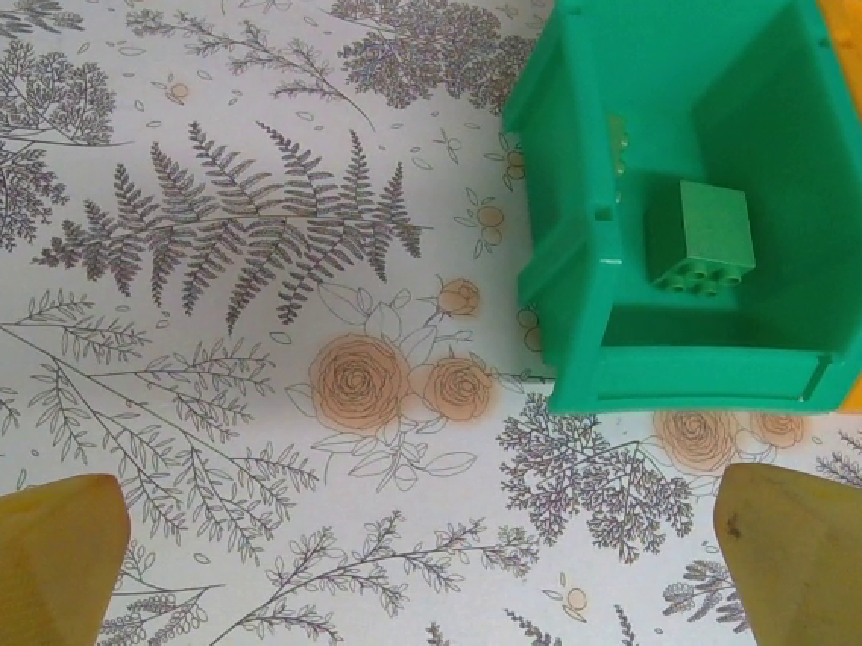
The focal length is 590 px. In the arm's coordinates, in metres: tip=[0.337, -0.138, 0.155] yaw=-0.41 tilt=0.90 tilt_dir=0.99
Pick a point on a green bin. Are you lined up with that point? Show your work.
Green bin: at (586, 222)
Going straight down, the gripper lands at: (345, 530)
Gap right in the image ≈ 0.070 m
Gap up in the image ≈ 0.090 m
Image right, in the arm's axes = (cos(yaw), sin(yaw)) = (cos(-0.41), sin(-0.41)) = (0.917, -0.399)
Image up, in the arm's axes = (-sin(yaw), cos(yaw)) = (0.399, 0.917)
Move = gap right · image right + gap up · image up = 0.070 · (0.917, -0.399) + 0.090 · (0.399, 0.917) = (0.100, 0.055) m
Target = tip + move = (0.337, -0.138) + (0.100, 0.055) = (0.437, -0.083) m
Distance to move = √(0.100² + 0.055²) = 0.114 m
Lined up (within 0.02 m)? 0.114 ≥ 0.02, so no
